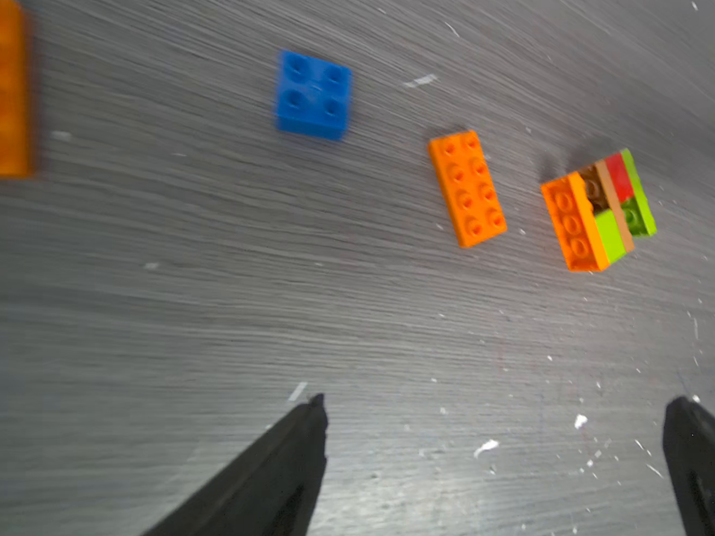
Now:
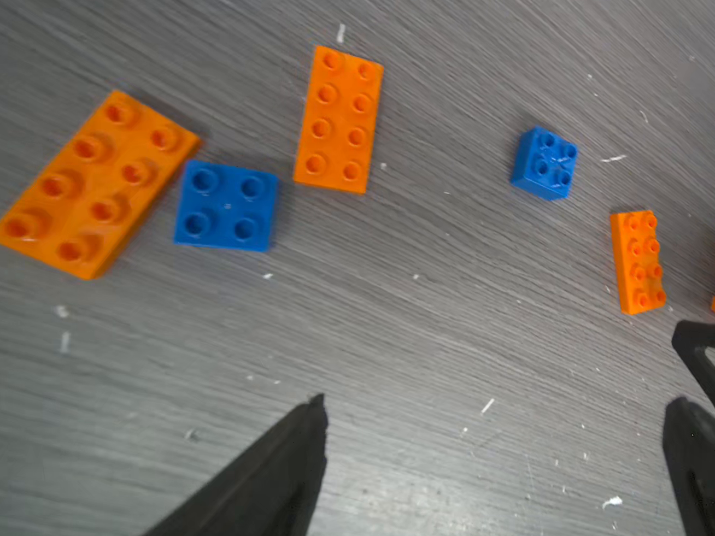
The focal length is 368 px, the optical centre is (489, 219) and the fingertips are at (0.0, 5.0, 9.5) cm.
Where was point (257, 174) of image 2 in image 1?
out of view
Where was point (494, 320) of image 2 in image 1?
[287, 292]
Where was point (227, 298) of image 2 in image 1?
out of view
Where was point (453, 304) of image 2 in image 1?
[220, 287]
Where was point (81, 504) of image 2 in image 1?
out of view
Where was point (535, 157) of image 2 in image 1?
[283, 86]
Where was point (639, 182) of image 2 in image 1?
[459, 103]
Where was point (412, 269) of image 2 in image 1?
[143, 258]
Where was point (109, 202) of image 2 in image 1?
out of view
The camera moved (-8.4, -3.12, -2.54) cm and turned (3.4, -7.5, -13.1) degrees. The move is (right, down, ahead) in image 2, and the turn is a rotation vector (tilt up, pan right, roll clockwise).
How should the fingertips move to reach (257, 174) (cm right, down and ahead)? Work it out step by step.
Same point in image 1: out of view, so can't triangulate
Depth ~ 15.4 cm
Right of the camera = (x - centre x) * depth / focal length = (257 - 489) * 15.4 / 368 = -9.7 cm
Down from the camera = (y - centre y) * depth / focal length = (174 - 219) * 15.4 / 368 = -1.9 cm
Offset = (right, down, depth) - fingertips = (-9.7, -1.9, 15.4) - (0.0, 5.0, 9.5) = (-9.7, -6.9, 5.9) cm
Would the fingertips close on that exact spot? no
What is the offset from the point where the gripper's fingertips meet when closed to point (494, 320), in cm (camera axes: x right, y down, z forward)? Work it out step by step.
Same point in image 1: (287, 292)
Lens distortion: small
With the camera's turn undone = (287, 292) rotated by (-3.4, 7.5, 13.1) degrees = (331, 269)
Shift in x = 331 - 494 = -163 px
Pixels from centre = 331 - 489 = -158 px
Depth = (focal length * move right - pixels from centre * move ahead) / shift = (368 * (-8.4) - (-158) * (-2.54)) / (-163) = (-3091.2 - 401.32) / (-163) = -3492.52 / (-163) = 21.4 cm
Right of the camera ~ 0.3 cm
Down from the camera ~ 5.5 cm
Offset = (right, down, depth) - fingertips = (0.3, 5.5, 21.4) - (0.0, 5.0, 9.5) = (0.3, 0.5, 11.9) cm
Would the fingertips close on that exact spot? no
